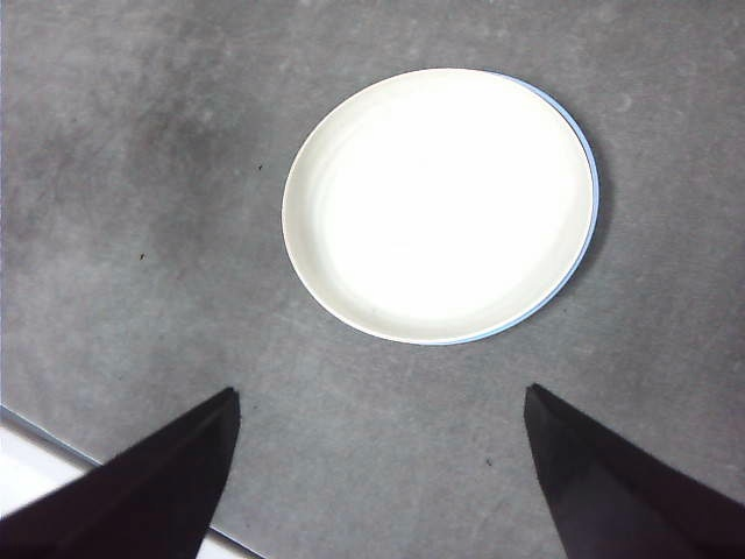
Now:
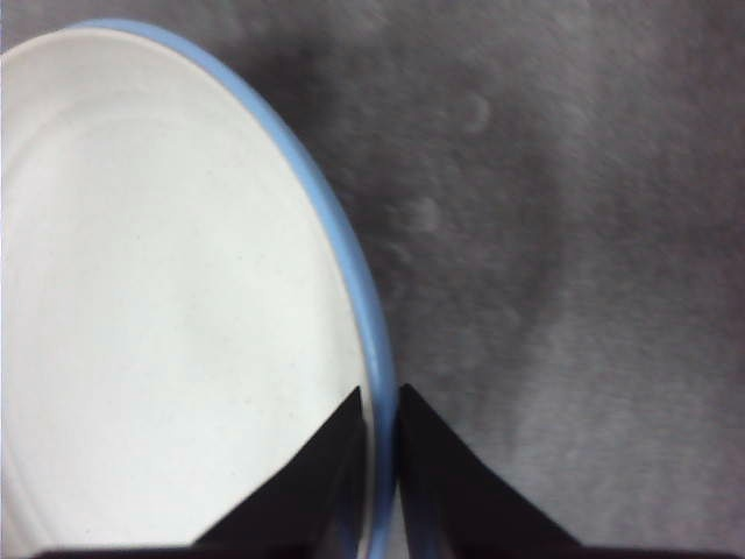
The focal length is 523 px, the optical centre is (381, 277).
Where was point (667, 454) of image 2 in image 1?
[693, 286]
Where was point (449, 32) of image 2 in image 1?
[615, 57]
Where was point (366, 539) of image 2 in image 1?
on the gripper
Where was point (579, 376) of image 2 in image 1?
[651, 241]
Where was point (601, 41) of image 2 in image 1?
[698, 81]
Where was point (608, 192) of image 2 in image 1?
[687, 154]
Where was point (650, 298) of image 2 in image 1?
[699, 208]
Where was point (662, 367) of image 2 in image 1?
[699, 243]
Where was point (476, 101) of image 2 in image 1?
[623, 95]
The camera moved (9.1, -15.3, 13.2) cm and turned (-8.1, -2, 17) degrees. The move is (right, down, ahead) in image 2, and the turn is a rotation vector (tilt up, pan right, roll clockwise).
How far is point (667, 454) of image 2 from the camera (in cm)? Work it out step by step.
In image 1: (693, 286)
Lens distortion: small
Corrected for the turn = (693, 286) rotated by (8.1, 2, -17) degrees = (702, 113)
Disparity in y = 113 - 454 = -341 px
Pixels from centre = 113 - 277 = -164 px
Depth = (focal length * move down - pixels from centre * move ahead) / disparity = (523 * (-15.3) - (-164) * 13.2) / (-341) = (-8001.9 - (-2164.8)) / (-341) = -5837.1 / (-341) = 17.1 cm
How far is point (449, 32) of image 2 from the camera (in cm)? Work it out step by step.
In image 1: (615, 57)
Lens distortion: small
Corrected for the turn = (615, 57) rotated by (8.1, 2, -17) degrees = (564, -109)
Disparity in y = -109 - 32 = -141 px
Pixels from centre = -109 - 277 = -386 px
Depth = (focal length * move down - pixels from centre * move ahead) / disparity = (523 * (-15.3) - (-386) * 13.2) / (-141) = (-8001.9 - (-5095.2)) / (-141) = -2906.7 / (-141) = 20.6 cm
